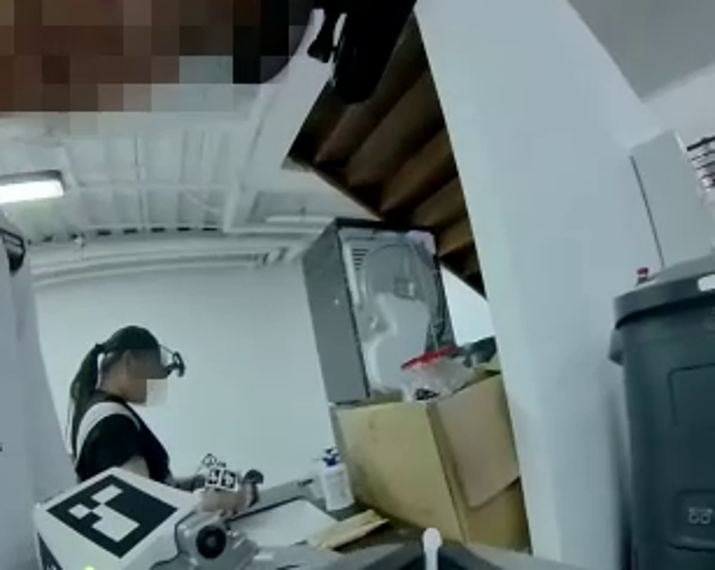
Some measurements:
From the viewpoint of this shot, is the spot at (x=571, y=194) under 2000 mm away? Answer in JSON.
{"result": true}
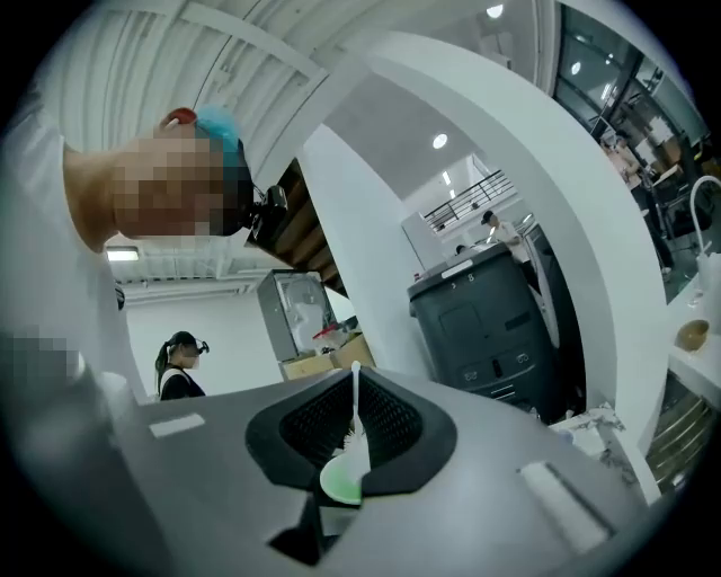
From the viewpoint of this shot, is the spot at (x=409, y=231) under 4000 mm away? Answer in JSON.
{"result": true}
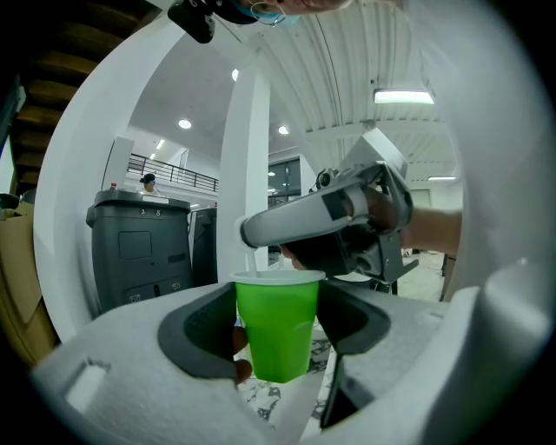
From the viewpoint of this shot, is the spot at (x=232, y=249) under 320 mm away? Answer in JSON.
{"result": false}
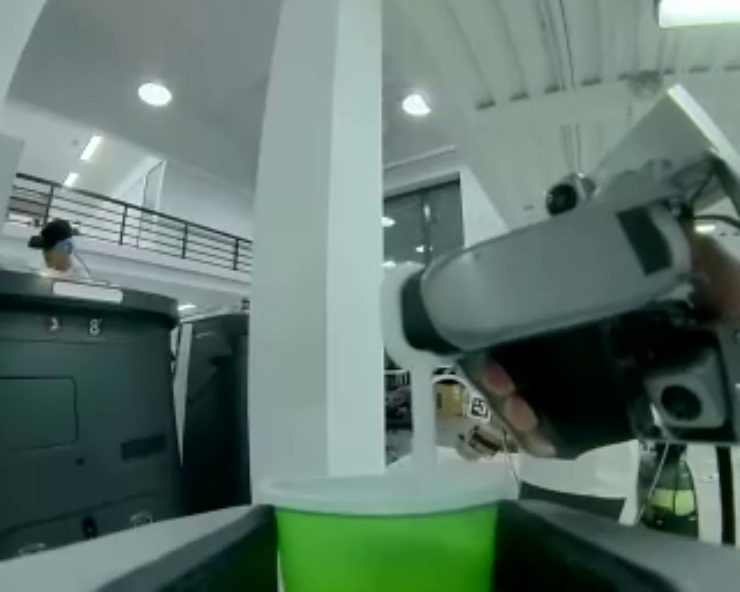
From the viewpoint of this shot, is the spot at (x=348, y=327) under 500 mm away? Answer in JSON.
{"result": false}
